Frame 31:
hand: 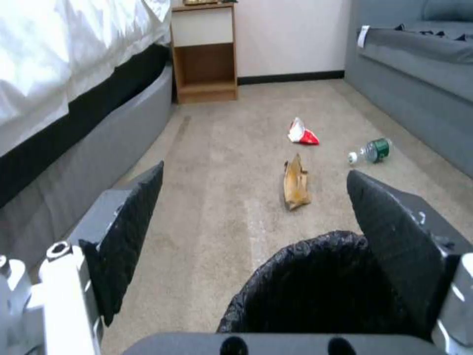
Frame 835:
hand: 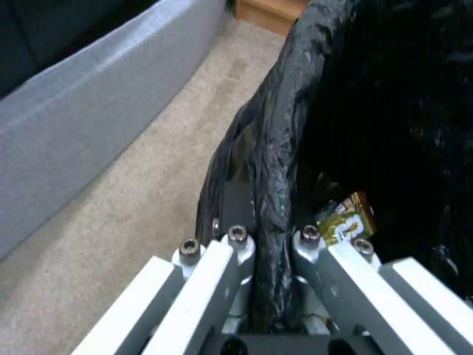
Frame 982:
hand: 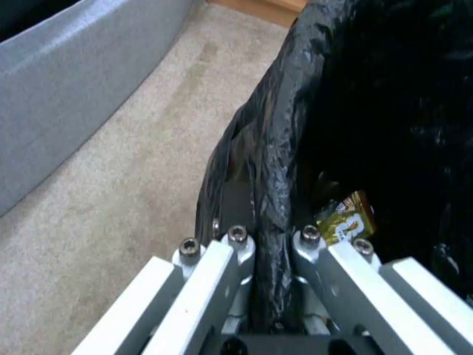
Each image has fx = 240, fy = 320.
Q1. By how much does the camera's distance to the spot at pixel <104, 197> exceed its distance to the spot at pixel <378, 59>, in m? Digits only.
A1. 0.276

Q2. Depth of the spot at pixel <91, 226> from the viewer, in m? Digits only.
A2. 0.430

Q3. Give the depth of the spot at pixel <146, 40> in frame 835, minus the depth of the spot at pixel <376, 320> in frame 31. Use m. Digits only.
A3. 0.219

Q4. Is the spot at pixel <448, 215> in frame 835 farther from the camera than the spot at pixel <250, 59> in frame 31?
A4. Nope

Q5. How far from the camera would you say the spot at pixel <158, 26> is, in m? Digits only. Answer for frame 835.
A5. 0.490

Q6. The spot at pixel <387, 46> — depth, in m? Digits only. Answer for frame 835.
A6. 0.173

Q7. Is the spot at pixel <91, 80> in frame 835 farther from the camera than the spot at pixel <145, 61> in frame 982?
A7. Nope

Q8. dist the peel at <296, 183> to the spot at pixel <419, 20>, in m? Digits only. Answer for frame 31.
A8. 1.411

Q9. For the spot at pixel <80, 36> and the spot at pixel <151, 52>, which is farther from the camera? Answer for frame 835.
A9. spot at pixel <151, 52>

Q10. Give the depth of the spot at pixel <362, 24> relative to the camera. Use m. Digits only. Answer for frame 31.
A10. 1.560

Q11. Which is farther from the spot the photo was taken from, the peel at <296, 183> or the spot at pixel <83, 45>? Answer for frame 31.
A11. peel at <296, 183>

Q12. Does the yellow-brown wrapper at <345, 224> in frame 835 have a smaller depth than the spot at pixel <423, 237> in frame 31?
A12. Nope

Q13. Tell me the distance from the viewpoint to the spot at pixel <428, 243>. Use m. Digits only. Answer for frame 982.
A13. 0.213

